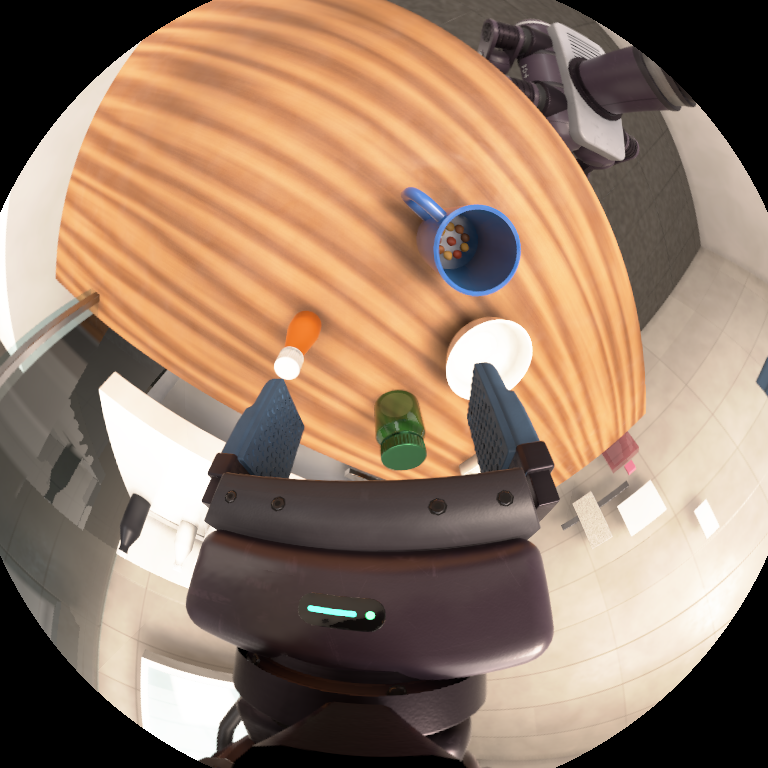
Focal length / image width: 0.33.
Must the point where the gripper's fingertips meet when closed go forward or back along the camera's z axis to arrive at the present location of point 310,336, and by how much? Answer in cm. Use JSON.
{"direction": "forward", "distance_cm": 11.7}

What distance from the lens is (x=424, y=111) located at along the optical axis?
0.144m

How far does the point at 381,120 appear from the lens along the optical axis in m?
0.151

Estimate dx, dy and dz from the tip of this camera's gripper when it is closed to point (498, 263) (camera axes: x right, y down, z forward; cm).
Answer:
(10.7, -11.8, 6.6)

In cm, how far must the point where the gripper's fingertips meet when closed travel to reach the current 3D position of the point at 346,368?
20.5

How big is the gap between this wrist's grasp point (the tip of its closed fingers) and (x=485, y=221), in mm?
191

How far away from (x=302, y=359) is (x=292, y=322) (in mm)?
57

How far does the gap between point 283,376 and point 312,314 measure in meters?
0.092

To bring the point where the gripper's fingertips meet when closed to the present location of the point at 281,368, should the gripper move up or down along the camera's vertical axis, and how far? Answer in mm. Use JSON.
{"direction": "up", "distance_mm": 21}

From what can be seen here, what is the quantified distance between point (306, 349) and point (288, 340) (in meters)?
0.020

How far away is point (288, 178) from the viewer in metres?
0.183

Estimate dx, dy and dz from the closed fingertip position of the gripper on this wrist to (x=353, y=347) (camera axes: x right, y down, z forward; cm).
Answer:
(-3.5, -5.3, 17.9)

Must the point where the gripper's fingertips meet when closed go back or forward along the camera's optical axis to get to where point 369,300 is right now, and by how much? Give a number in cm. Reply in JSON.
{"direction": "forward", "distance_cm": 14.4}

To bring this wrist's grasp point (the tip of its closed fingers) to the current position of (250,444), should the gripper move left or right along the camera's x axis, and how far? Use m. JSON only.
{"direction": "left", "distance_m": 0.051}

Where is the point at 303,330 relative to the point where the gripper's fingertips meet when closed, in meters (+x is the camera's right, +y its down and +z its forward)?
(-0.079, -0.062, 0.112)

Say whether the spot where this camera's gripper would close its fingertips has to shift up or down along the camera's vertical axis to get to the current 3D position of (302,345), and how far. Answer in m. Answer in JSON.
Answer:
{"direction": "up", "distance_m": 0.045}

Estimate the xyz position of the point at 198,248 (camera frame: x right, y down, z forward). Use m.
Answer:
(-0.216, -0.158, 0.210)

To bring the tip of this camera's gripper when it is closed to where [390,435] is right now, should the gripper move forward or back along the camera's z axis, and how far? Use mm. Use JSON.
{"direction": "forward", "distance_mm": 167}

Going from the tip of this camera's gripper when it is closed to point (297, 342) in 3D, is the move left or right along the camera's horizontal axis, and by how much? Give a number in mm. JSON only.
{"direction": "left", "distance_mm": 79}

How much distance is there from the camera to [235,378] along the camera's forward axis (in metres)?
0.324
